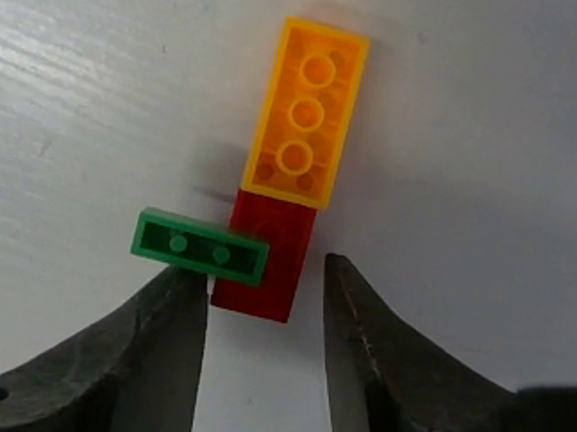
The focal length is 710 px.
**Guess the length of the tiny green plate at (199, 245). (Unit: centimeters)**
It comes to about 2.5 cm.

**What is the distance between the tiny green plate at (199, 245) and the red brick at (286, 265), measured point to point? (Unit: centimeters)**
Best guess: 1.8 cm.

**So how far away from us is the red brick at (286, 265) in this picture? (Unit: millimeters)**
Estimated at 137 mm.

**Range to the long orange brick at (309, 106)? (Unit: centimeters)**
Its depth is about 12.8 cm.

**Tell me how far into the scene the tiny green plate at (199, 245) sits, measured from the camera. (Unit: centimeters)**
About 13.1 cm.

